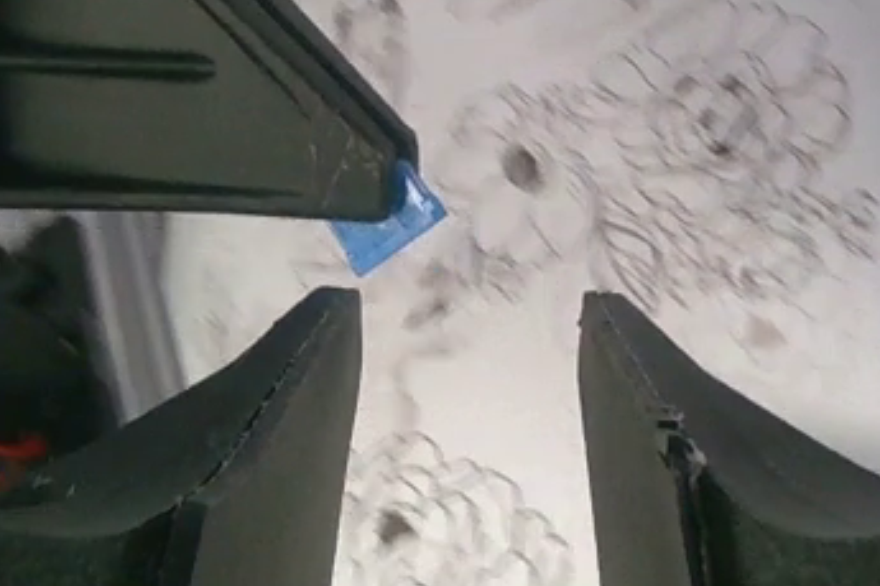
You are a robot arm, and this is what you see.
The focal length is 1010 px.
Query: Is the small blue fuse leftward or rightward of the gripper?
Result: Left.
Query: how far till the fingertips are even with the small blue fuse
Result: Approx. 1.9 centimetres.
